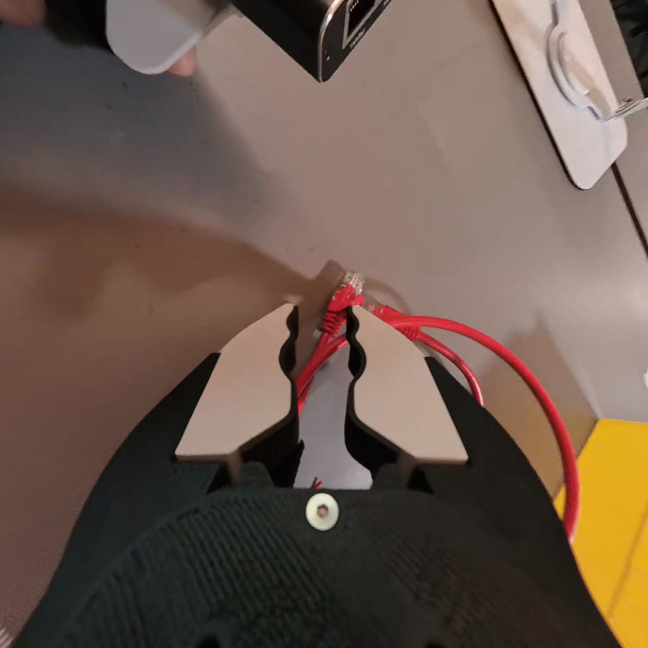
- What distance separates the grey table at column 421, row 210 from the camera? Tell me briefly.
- The grey table at column 421, row 210 appears at a camera distance of 19.4 cm.
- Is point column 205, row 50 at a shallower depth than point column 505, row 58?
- yes
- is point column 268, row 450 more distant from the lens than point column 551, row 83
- no
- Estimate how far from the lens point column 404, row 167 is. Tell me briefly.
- The range from the camera to point column 404, row 167 is 19.1 cm.
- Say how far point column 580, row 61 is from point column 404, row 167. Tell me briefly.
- The distance from point column 580, row 61 to point column 404, row 167 is 28.5 cm.
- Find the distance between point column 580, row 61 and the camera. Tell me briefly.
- Measured from the camera, point column 580, row 61 is 28.5 cm away.
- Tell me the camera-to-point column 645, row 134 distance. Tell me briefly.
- From where the picture was taken, point column 645, row 134 is about 37.3 cm away.
